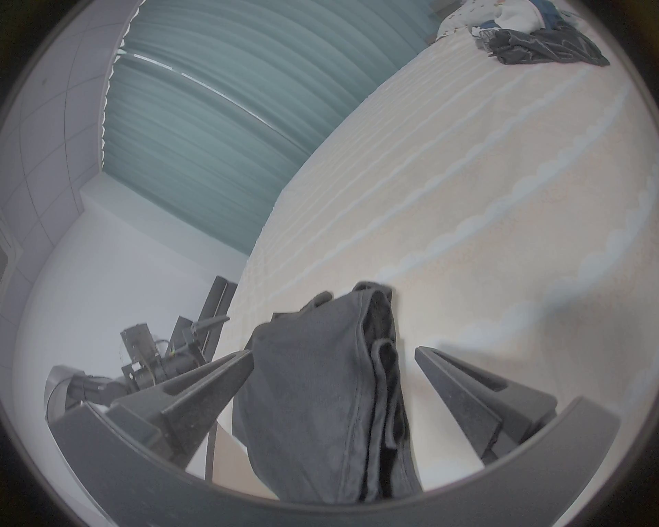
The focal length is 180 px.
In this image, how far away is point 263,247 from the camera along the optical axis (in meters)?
0.743

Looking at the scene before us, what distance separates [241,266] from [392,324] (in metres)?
2.490

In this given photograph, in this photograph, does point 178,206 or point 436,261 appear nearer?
point 436,261

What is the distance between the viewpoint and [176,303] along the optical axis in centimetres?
174.8

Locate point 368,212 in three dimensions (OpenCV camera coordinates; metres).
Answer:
(0.055, -0.071, 0.239)

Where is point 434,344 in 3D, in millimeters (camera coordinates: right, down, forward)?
(70, 53, 101)

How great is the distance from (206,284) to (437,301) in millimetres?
2655

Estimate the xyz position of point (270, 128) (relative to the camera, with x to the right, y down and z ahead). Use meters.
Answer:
(-0.480, -1.115, 1.207)

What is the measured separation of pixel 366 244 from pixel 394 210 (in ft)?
0.173

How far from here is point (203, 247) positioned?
1.992 m

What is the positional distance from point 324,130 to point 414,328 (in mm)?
1578

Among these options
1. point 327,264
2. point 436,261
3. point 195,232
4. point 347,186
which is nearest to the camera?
point 436,261

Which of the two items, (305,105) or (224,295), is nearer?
(305,105)

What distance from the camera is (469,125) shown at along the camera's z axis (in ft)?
0.482

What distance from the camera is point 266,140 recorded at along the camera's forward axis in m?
1.287

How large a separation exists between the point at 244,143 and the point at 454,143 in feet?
5.613

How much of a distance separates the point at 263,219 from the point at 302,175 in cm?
118.5

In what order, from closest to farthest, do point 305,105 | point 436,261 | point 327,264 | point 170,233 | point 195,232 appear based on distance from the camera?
point 436,261, point 327,264, point 305,105, point 170,233, point 195,232

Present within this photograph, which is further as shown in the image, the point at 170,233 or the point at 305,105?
the point at 170,233

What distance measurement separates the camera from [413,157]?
0.691 ft

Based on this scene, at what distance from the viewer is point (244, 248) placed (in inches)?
91.62

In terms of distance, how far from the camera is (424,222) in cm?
15.5

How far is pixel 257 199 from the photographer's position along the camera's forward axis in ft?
5.750
